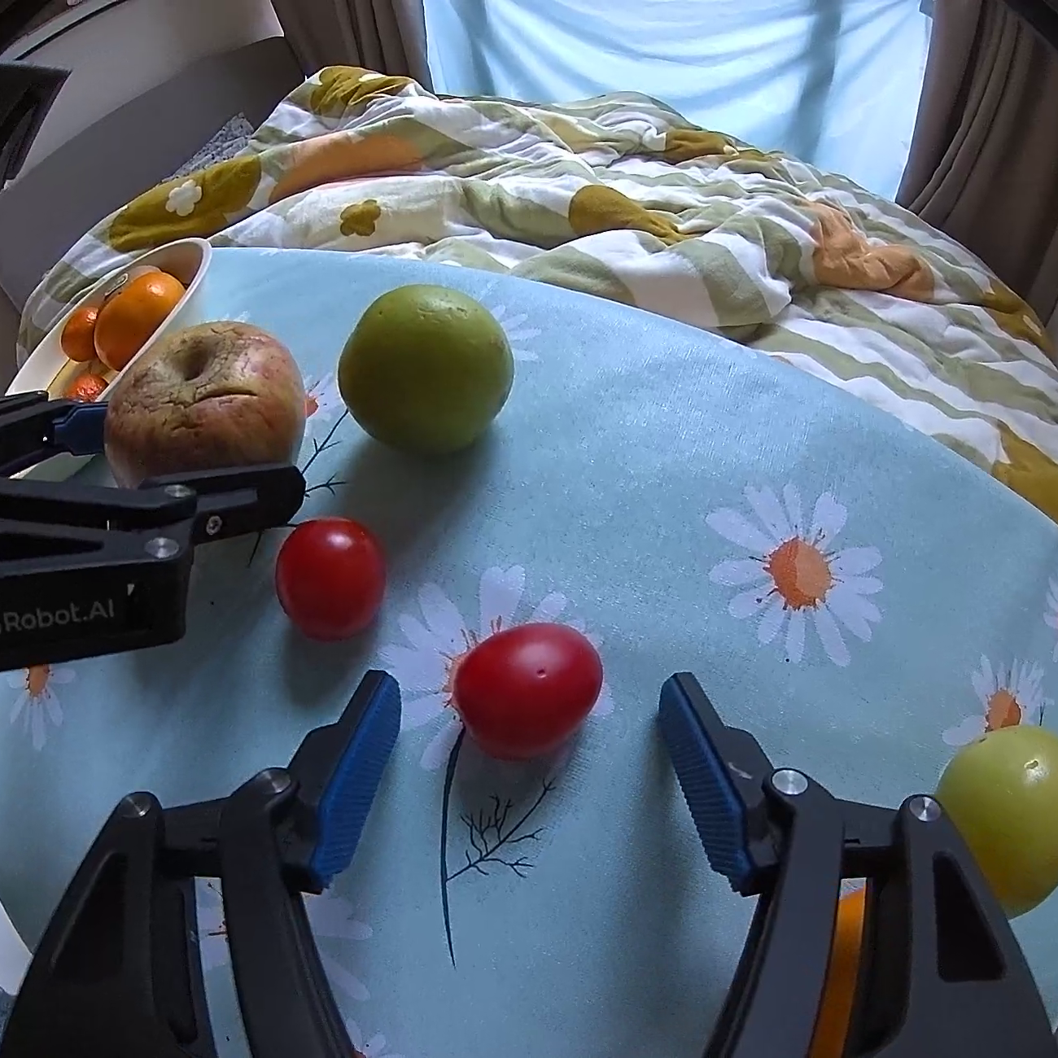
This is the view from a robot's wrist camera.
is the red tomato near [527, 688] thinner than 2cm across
No.
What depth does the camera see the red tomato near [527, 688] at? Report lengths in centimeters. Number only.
10.3
